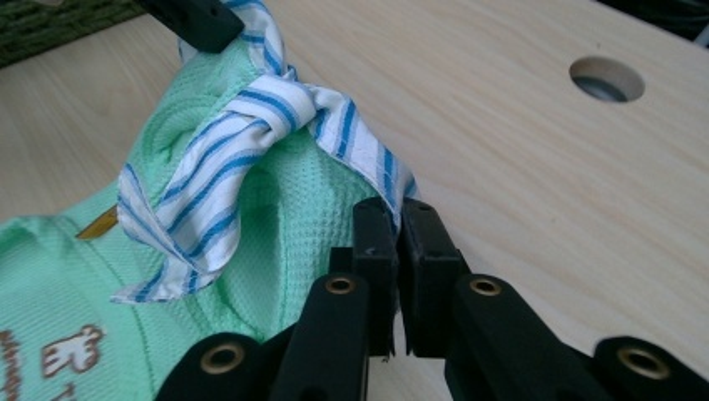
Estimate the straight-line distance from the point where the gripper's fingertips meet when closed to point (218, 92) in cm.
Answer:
6.7

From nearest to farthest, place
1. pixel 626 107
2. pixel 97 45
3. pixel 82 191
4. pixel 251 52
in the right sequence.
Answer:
pixel 251 52
pixel 82 191
pixel 626 107
pixel 97 45

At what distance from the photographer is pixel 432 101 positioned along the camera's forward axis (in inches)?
9.67

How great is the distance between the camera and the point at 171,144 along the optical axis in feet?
0.457

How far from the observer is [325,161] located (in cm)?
9.9

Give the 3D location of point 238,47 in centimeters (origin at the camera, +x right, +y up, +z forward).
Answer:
(-4.2, 5.6, 13.2)

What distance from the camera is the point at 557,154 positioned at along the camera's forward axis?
220mm

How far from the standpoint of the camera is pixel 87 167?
220 mm

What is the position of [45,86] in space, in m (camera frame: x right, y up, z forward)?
(-0.222, 0.082, 0.260)

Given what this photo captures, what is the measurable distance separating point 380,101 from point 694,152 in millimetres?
194

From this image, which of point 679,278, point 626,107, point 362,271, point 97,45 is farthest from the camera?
point 97,45

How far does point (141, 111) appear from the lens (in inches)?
9.64

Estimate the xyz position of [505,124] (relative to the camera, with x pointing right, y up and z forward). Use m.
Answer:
(0.098, 0.049, 0.233)

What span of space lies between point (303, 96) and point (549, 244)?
0.511 feet

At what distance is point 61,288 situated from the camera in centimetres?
18.0

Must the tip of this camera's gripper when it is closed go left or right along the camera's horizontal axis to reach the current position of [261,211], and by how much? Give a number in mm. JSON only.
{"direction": "left", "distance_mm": 42}

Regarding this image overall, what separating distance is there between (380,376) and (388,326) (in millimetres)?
97

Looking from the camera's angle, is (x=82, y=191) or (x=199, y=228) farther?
(x=82, y=191)

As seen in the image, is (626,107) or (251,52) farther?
(626,107)

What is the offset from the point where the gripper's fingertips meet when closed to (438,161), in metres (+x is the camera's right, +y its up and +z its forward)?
(0.042, 0.030, 0.106)

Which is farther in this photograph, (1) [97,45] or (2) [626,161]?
(1) [97,45]

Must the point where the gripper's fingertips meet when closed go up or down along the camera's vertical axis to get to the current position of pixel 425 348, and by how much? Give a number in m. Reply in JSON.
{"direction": "down", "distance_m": 0.024}

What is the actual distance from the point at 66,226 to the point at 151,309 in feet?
0.257

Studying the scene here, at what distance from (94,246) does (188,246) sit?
132mm

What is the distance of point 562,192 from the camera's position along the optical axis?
0.205 meters

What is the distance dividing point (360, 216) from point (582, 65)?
0.879 ft

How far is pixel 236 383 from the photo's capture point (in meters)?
0.050
